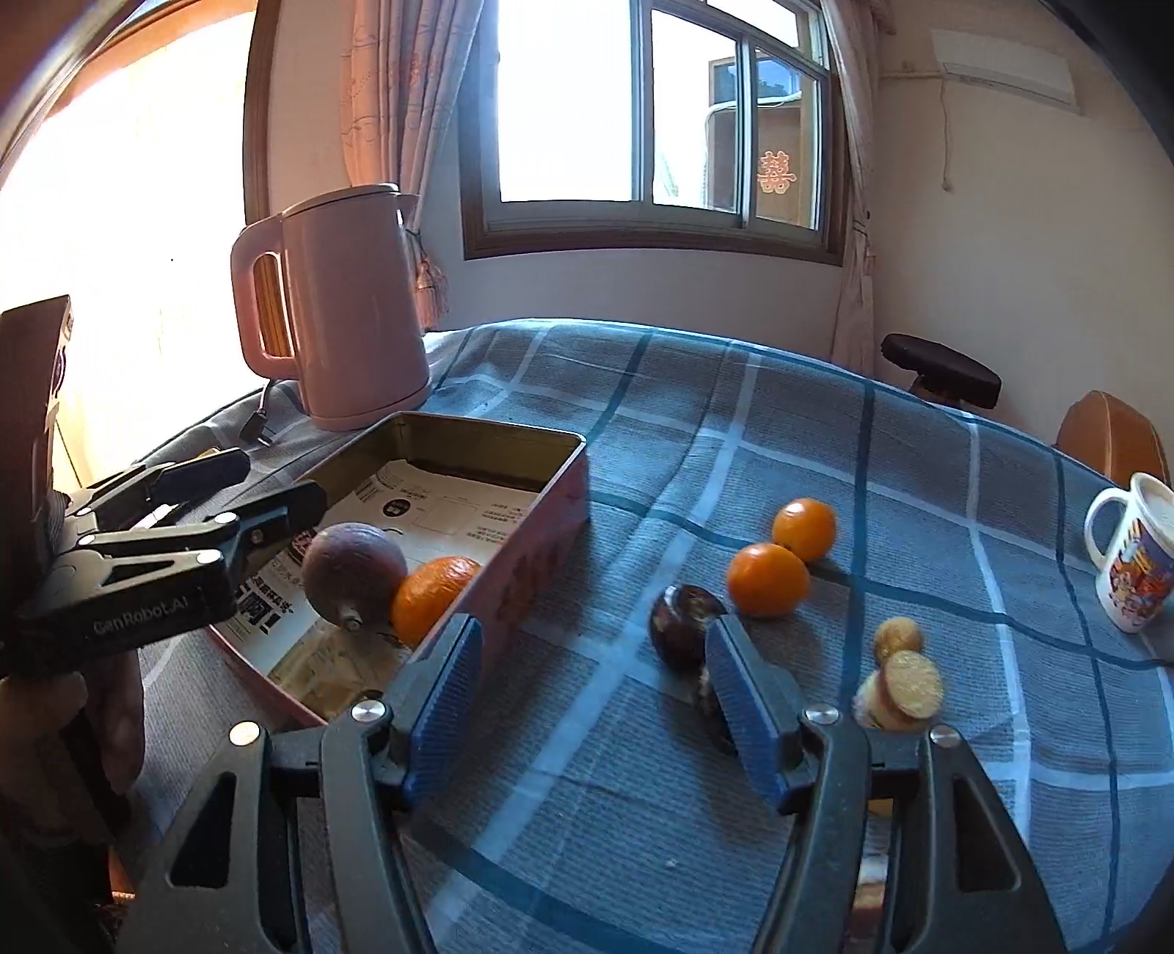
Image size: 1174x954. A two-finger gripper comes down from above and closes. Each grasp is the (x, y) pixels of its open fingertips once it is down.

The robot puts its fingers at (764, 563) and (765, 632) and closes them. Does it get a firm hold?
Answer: Yes

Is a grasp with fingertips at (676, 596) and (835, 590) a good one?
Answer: No

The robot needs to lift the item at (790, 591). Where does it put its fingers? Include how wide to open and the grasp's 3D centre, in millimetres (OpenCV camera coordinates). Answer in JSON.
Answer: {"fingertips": [[700, 548], [827, 645]], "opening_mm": 85, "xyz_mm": [82, 43, 206]}

